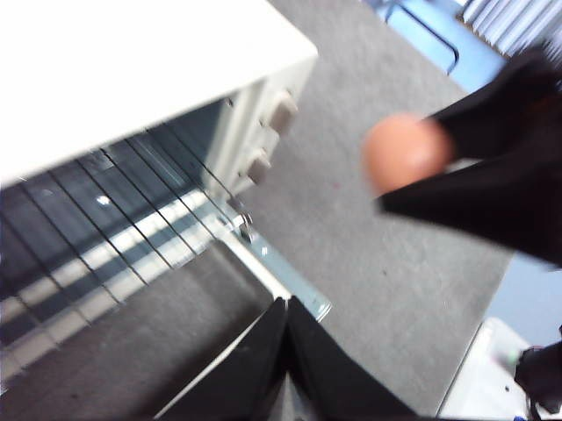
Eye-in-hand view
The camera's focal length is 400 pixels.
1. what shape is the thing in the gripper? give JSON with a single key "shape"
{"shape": "rounded"}
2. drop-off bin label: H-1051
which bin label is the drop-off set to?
The drop-off bin label is H-1051.
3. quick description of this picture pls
A black gripper holds a brown, egg-like object near a white oven-like appliance that has a wire rack and knobs, above a grey surface.
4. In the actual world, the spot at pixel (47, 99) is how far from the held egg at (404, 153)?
Close to 186 millimeters.
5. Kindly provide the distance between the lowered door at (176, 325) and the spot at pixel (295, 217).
That's roughly 196 millimeters.
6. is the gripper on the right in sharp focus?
No, the gripper on the right is blurry.
